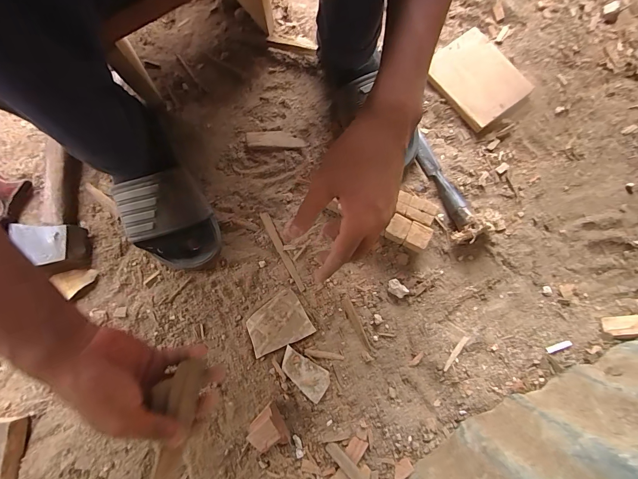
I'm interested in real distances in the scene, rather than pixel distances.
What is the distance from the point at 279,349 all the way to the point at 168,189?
0.864 feet

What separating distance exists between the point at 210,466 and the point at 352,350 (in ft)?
0.789

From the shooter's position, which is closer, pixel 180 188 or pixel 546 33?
pixel 180 188

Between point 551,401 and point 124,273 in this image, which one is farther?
point 124,273

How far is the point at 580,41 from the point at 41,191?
2.857 ft

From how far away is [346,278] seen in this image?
468mm

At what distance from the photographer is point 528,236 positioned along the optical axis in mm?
476

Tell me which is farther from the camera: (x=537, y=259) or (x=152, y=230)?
(x=537, y=259)

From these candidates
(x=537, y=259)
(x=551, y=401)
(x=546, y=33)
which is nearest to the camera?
(x=551, y=401)

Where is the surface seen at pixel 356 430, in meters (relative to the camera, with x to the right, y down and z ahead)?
(0.049, 0.248, 0.419)

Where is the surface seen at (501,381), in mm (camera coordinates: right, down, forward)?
(242, 189, 428)

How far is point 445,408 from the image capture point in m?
0.427

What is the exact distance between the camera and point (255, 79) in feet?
1.676

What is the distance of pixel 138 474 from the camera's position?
420 mm

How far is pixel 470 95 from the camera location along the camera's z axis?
19.55 inches

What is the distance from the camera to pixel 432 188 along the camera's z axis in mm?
488

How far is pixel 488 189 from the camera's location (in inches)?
19.19

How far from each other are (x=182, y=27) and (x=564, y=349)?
75.4 cm

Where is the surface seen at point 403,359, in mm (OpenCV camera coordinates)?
(115, 165, 442)

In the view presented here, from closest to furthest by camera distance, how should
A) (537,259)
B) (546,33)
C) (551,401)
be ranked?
(551,401)
(537,259)
(546,33)

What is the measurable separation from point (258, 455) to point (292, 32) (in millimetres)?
634

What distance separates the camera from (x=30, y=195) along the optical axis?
1.574 feet

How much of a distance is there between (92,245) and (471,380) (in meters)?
0.570
